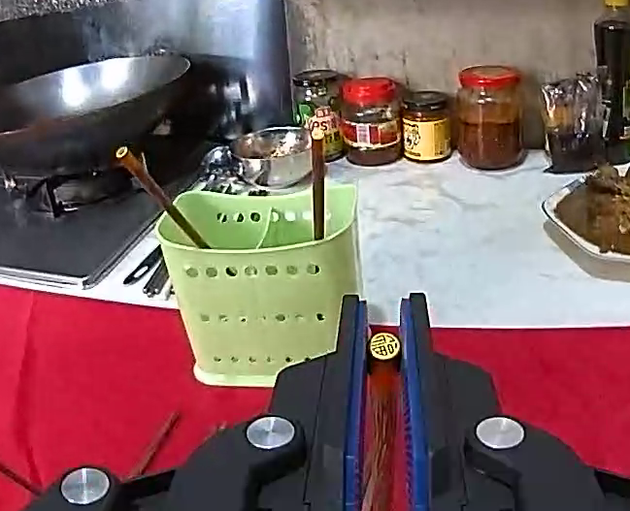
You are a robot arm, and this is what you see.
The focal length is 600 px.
The distance from the camera to the point at (12,240) is 71.9 centimetres.
Between the point at (308,201) and the point at (369,175), the one that lies farther from the camera is the point at (369,175).
The real-world distance between the point at (243,43) and the point at (12,240) is approximately 45.2 centimetres.
